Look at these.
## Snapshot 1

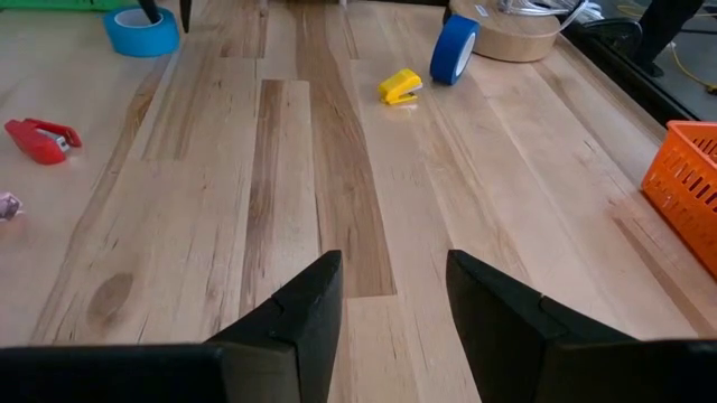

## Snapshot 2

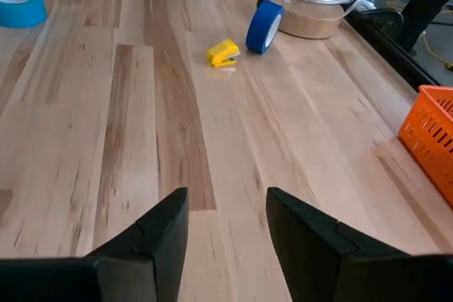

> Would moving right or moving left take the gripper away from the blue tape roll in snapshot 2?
right
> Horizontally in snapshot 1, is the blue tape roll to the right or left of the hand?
left
